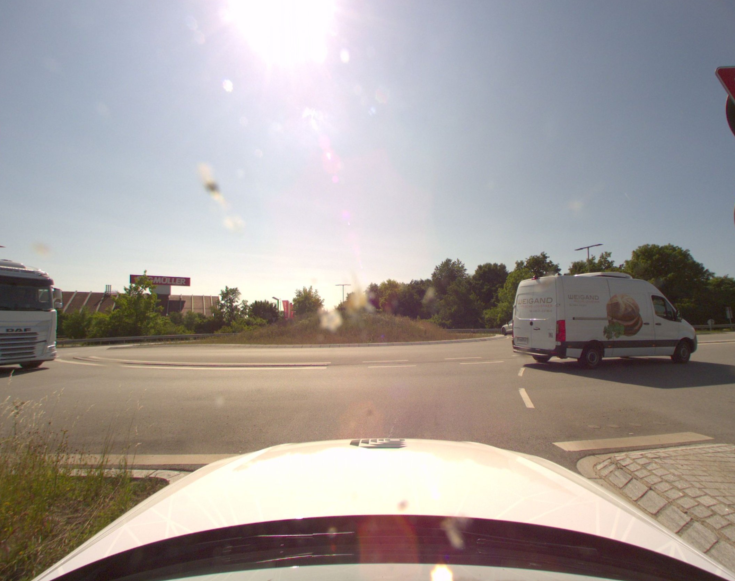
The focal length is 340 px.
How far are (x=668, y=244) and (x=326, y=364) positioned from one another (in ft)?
216

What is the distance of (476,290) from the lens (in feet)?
222

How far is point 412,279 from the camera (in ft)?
257

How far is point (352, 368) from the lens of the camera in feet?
31.9

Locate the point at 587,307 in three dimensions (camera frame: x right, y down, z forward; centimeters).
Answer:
(609, 47, 919)

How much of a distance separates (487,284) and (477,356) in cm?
5666

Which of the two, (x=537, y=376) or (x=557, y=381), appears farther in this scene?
(x=537, y=376)

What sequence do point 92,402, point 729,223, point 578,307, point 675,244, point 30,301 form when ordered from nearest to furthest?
1. point 729,223
2. point 92,402
3. point 578,307
4. point 30,301
5. point 675,244

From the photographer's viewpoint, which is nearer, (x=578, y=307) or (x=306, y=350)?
(x=578, y=307)

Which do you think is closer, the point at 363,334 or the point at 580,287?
the point at 580,287

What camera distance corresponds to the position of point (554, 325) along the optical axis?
8794 millimetres

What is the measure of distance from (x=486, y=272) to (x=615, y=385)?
2508 inches

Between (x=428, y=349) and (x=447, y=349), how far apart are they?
811 millimetres

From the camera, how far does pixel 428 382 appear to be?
7469 mm

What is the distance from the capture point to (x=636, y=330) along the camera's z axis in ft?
31.2

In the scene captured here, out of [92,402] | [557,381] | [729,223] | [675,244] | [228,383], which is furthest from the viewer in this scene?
[675,244]

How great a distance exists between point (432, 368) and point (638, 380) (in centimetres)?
470

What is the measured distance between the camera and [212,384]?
776cm

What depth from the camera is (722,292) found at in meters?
45.9

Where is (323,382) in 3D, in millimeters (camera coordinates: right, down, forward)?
(-1002, 2078, 7611)

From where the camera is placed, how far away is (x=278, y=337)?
88.0 feet

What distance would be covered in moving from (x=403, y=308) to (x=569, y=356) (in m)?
61.6

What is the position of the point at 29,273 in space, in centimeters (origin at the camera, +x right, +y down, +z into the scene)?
(-1190, -57, 1211)
